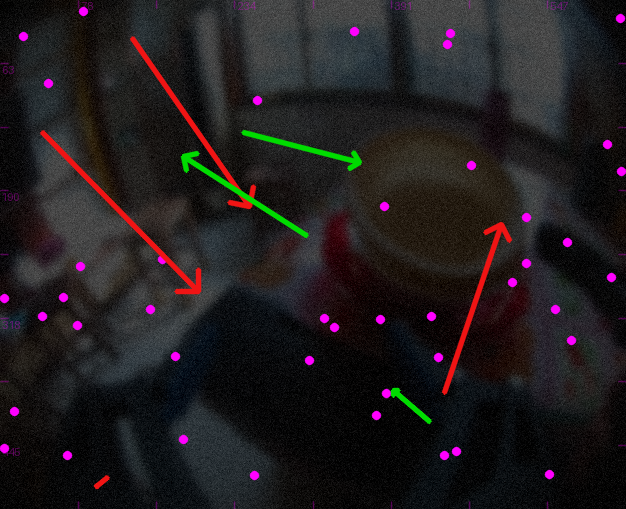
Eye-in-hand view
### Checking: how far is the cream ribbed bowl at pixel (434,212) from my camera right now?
0.18 m

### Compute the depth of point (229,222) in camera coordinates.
1.86 m

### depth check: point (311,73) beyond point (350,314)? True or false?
true

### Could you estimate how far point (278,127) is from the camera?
1.65 m

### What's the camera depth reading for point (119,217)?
1.33 m

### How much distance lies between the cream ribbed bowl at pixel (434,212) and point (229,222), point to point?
1.82 m

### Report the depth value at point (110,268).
1.14 m

